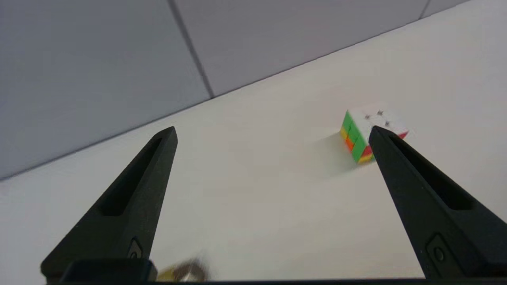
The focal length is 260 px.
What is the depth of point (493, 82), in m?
0.391
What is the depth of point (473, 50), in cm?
42.5
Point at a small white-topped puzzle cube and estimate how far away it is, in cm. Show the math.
Pixel: (368, 116)
Opposite edges: (346, 143), (392, 112)
Size in pixels = sqrt((392 - 346)^2 + (143 - 112)^2) = 55 px
True size: about 7.0 cm
Distance from the camera = focal length * true size / size in pixels = 260 * 7.0 / 55 = 33.1 cm
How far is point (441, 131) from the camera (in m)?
0.365
